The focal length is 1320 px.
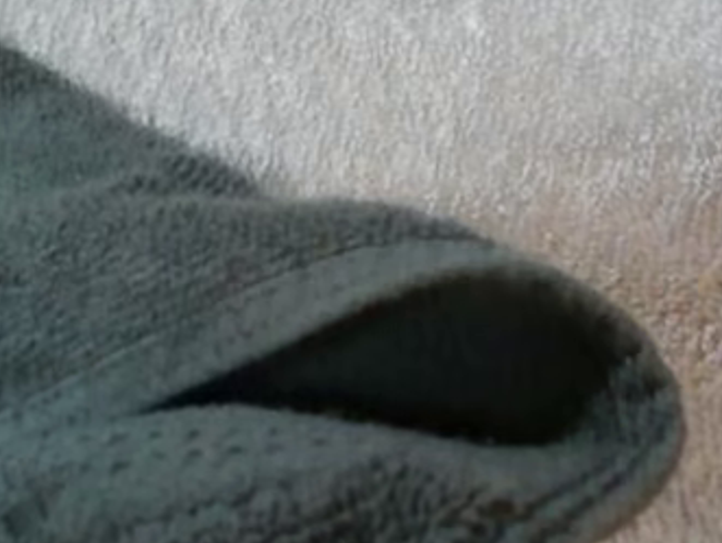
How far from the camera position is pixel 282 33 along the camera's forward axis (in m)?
0.257

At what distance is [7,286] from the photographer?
16.7 centimetres

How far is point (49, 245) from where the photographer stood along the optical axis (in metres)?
0.167

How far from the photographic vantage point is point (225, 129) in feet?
0.832

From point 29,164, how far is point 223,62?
74mm

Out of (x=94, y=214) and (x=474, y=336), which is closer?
(x=474, y=336)

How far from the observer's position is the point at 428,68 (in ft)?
0.837

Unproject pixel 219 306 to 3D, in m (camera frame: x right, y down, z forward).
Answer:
(-0.016, 0.004, 0.151)

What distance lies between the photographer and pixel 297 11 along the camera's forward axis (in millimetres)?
258

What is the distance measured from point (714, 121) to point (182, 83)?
10.0 centimetres

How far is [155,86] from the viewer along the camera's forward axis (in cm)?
25.6

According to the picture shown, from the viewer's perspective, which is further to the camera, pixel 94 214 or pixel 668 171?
pixel 668 171

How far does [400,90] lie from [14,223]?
0.336 feet

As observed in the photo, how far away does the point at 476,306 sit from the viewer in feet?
0.440

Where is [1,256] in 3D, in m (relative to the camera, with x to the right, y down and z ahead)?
(-0.045, -0.002, 0.169)

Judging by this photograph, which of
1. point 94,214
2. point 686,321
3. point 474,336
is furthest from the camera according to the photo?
point 686,321

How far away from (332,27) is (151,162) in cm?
7.8

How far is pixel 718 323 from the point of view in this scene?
243mm

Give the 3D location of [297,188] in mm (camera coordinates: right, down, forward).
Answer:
(-12, -15, 250)

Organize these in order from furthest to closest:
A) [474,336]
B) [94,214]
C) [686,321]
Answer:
[686,321] > [94,214] > [474,336]

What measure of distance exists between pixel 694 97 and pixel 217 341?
0.448 ft

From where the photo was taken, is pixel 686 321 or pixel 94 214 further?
pixel 686 321

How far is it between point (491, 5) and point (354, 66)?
2.9cm
